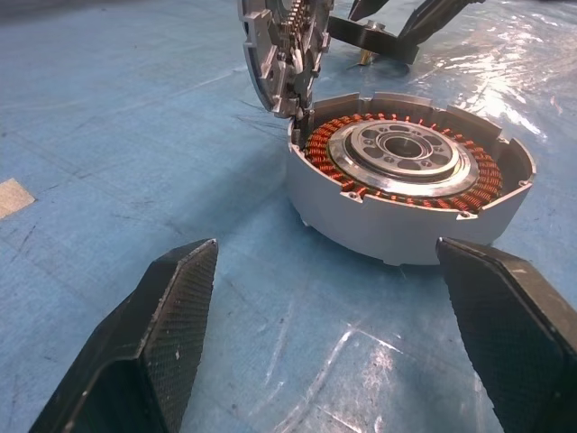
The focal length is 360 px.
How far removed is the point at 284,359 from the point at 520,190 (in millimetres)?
92

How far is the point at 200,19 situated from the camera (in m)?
0.383

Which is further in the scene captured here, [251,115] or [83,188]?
[251,115]

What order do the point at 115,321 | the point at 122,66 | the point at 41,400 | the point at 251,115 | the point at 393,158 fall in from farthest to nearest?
1. the point at 122,66
2. the point at 251,115
3. the point at 393,158
4. the point at 41,400
5. the point at 115,321

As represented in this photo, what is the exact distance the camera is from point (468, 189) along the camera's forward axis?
12.7cm

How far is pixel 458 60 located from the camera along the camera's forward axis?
1.043 ft

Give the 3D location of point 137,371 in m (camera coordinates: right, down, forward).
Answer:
(-0.025, 0.025, 0.058)

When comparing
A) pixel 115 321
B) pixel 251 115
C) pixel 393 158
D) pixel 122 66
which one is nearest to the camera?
pixel 115 321

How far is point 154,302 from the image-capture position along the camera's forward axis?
0.221ft

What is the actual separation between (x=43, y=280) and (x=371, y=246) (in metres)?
0.109

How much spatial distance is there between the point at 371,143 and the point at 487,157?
4.9 cm

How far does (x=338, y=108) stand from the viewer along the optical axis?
166 millimetres

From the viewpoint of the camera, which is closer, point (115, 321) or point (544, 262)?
point (115, 321)

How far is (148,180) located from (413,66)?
24.4 centimetres

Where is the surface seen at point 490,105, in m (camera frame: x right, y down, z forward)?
(0.141, -0.078, 0.244)

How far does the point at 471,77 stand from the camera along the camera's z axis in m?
0.287

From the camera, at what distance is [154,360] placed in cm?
6.2

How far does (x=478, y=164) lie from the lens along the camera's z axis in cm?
14.1

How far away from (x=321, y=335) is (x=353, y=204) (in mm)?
41

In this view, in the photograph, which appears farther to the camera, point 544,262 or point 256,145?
point 256,145

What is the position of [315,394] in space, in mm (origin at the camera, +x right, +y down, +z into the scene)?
(8, 48, 96)

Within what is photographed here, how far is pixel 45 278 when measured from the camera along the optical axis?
0.118m

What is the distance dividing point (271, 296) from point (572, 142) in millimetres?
210
